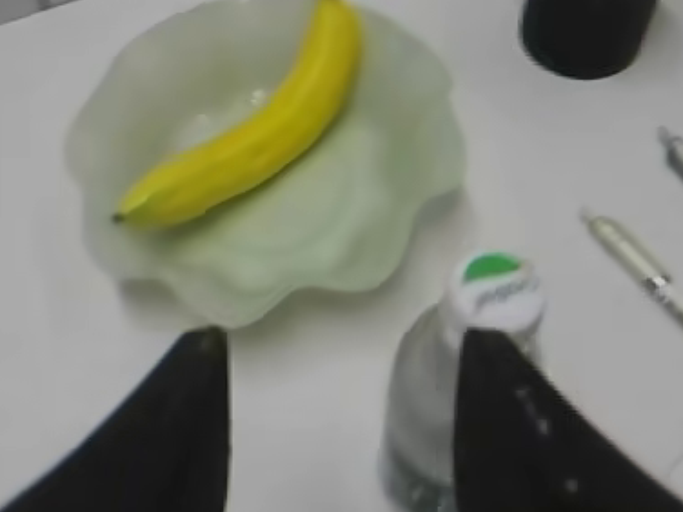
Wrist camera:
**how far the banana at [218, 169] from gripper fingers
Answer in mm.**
roughly 368 mm

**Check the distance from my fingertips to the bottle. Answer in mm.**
roughly 172 mm

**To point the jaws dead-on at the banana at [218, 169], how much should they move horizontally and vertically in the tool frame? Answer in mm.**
60 mm left and 108 mm down

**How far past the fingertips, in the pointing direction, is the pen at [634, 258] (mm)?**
roughly 324 mm

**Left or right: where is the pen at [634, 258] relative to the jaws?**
right

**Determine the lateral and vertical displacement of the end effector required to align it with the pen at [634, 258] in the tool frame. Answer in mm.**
162 mm right and 149 mm down

